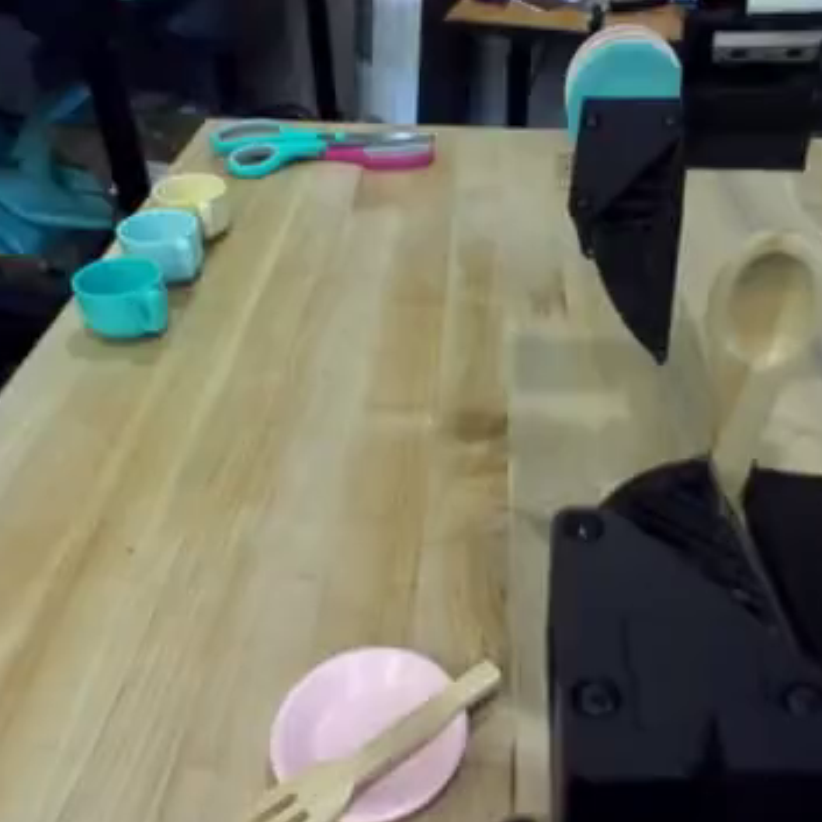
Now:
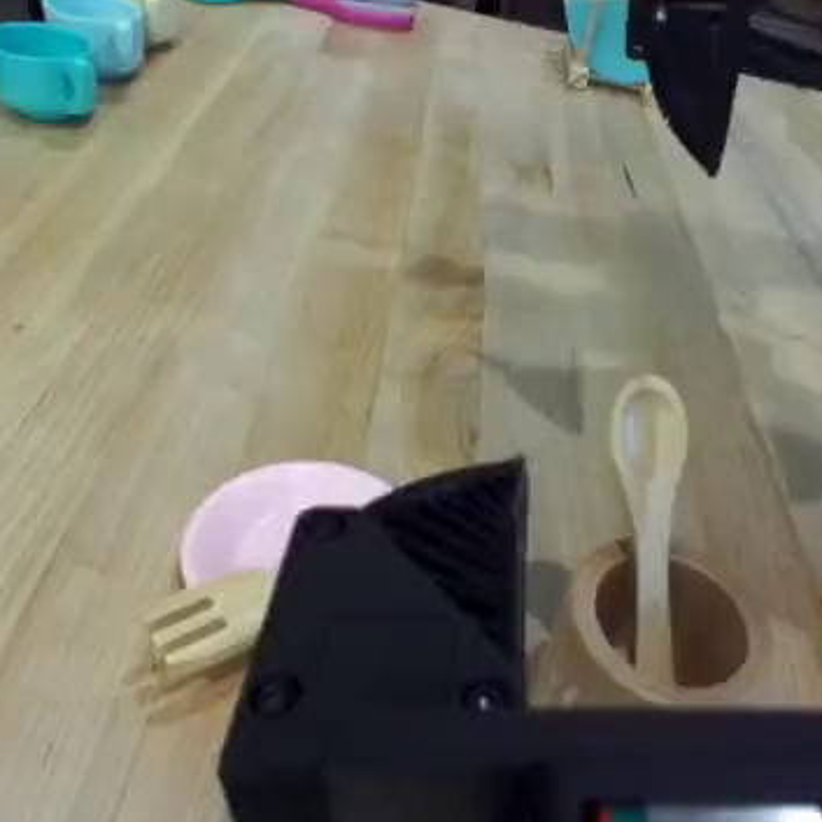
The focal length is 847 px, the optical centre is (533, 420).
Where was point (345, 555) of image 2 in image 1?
on the gripper
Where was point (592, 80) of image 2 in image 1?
hidden
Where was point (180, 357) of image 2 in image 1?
[257, 556]
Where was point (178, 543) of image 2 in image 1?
[267, 743]
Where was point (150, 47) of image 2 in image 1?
[208, 242]
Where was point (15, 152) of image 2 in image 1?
[110, 375]
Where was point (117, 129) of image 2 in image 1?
[189, 333]
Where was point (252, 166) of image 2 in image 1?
[302, 347]
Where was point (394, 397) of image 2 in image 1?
[435, 564]
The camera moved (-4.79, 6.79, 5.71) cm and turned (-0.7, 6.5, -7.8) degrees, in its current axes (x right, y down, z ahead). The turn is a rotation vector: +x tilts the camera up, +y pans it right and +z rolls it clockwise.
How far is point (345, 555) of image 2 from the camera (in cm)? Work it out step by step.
In image 1: it moves with the camera, so can't triangulate
Depth ≈ 13.0 cm
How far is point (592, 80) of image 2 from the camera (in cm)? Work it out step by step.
In image 1: hidden, so can't triangulate
Depth ≈ 75.6 cm
